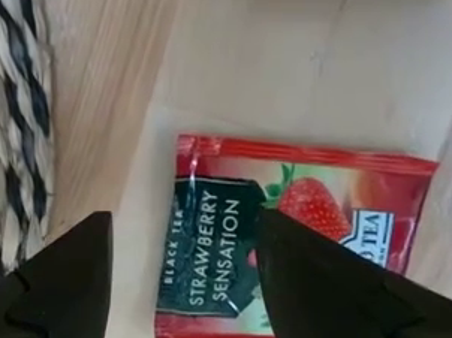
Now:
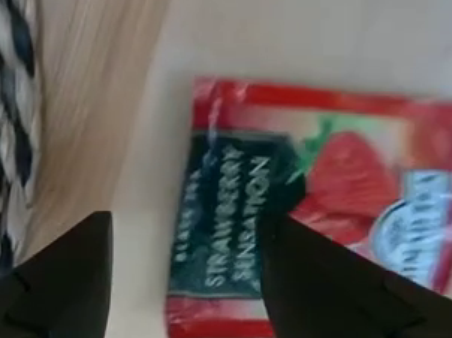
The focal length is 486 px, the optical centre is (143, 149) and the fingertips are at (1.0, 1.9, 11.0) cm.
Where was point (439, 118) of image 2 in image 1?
[380, 168]
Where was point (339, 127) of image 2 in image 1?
[297, 175]
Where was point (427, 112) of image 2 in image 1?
[370, 163]
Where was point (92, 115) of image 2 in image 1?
[94, 167]
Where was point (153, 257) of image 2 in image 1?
[145, 281]
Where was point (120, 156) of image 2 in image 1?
[117, 199]
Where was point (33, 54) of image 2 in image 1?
[48, 118]
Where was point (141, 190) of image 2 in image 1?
[134, 227]
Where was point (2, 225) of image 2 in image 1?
[21, 253]
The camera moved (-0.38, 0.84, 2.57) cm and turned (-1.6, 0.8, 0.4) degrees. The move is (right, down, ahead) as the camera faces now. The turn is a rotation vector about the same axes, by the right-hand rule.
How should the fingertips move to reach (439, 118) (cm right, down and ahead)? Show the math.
Same point in image 1: (380, 168)
Lens distortion: small
With the camera's turn undone = (380, 168) rotated by (1.6, -0.8, -0.4) degrees = (372, 153)
Disparity in x = 372 − 439 = -67 px
Pixels from centre = 372 − 143 = 229 px
Depth = (focal length × move right − pixels from centre × move ahead) / disparity = (486 × (-0.38) − 229 × 2.57) / (-67) = (-184.68 − 588.53) / (-67) = -773.21 / (-67) = 11.5 cm
Right of the camera = (x − centre x) × depth / focal length = (439 − 143) × 11.5 / 486 = 7.0 cm
Down from the camera = (y − centre y) × depth / focal length = (118 − 149) × 11.5 / 486 = -0.7 cm
From the fingertips = (right, down, depth) − fingertips = (7.0, -0.7, 11.5) − (1.0, 1.9, 11.0) = (6.0, -2.6, 0.5) cm
Would closing now pinch that exact spot? no
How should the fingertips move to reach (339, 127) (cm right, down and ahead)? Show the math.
Same point in image 1: (297, 175)
Lens distortion: small
With the camera's turn undone = (297, 175) rotated by (1.6, -0.8, -0.4) degrees = (290, 160)
Disparity in x = 290 − 339 = -49 px
Pixels from centre = 290 − 143 = 147 px
Depth = (focal length × move right − pixels from centre × move ahead) / disparity = (486 × (-0.38) − 147 × 2.57) / (-49) = (-184.68 − 377.79) / (-49) = -562.47 / (-49) = 11.5 cm
Right of the camera = (x − centre x) × depth / focal length = (339 − 143) × 11.5 / 486 = 4.6 cm
Down from the camera = (y − centre y) × depth / focal length = (127 − 149) × 11.5 / 486 = -0.5 cm
From the fingertips = (right, down, depth) − fingertips = (4.6, -0.5, 11.5) − (1.0, 1.9, 11.0) = (3.6, -2.4, 0.5) cm
Would closing now pinch that exact spot? no
